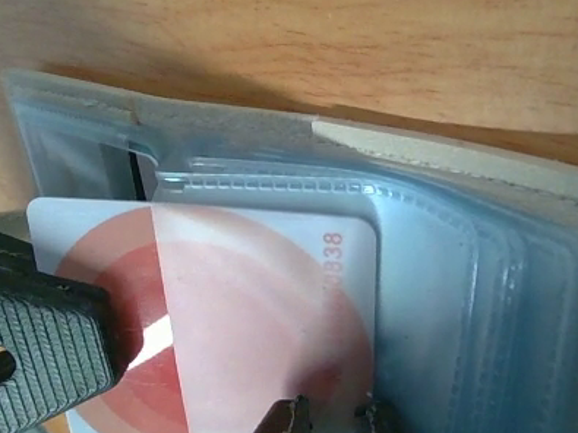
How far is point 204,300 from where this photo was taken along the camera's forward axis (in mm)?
90

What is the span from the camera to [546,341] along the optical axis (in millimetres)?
68

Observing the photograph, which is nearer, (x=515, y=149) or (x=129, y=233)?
(x=515, y=149)

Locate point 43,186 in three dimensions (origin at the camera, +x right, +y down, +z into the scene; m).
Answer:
(-0.057, -0.007, 0.137)

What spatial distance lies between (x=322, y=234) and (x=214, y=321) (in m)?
0.024

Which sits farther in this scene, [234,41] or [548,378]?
[234,41]

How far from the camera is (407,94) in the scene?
0.073 meters

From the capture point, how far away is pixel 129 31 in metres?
0.112

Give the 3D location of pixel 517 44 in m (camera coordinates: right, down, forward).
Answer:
(0.025, -0.019, 0.061)

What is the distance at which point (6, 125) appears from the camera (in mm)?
172

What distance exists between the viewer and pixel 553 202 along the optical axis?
0.063m

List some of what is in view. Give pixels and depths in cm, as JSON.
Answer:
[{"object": "red circle", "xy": [231, 303], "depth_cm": 8.8}]

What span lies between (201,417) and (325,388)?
0.077 ft

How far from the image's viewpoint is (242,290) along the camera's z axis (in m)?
0.087

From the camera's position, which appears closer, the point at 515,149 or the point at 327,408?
the point at 515,149

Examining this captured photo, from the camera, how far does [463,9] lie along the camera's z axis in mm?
64
